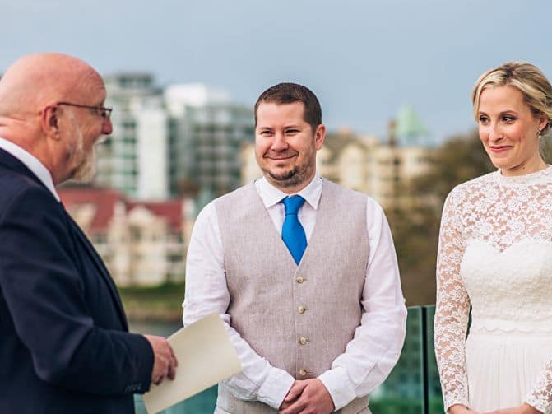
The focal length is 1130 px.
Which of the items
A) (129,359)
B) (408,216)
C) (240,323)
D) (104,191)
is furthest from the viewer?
(104,191)

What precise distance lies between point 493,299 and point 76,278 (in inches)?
43.9

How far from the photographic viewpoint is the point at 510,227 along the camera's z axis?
2.71 m

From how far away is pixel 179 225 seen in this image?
221 ft

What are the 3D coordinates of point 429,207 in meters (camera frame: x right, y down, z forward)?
(6.13, 0.00, 44.85)

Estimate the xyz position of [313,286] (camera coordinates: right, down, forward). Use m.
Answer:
(0.09, 0.19, 2.68)

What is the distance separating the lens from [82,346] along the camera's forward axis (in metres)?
1.99

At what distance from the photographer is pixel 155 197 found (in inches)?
2949

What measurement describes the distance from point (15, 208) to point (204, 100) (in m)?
74.0

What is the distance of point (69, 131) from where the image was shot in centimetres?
214

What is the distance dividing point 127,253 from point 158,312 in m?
8.81

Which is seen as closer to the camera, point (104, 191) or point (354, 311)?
point (354, 311)

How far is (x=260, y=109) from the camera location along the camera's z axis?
276 centimetres

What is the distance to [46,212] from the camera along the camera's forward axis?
204 centimetres

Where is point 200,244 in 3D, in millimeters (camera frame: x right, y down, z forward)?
(-184, 92, 2737)

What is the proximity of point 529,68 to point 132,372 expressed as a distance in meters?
1.26

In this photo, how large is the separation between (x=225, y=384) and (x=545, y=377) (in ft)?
2.49

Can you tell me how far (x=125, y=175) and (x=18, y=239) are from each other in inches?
2988

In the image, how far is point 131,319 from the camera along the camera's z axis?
181 feet

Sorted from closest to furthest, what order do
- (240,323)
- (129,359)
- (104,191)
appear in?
1. (129,359)
2. (240,323)
3. (104,191)

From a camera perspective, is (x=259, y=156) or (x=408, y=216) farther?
(x=408, y=216)

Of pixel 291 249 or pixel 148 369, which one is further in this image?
pixel 291 249

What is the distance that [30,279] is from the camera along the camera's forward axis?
77.7 inches
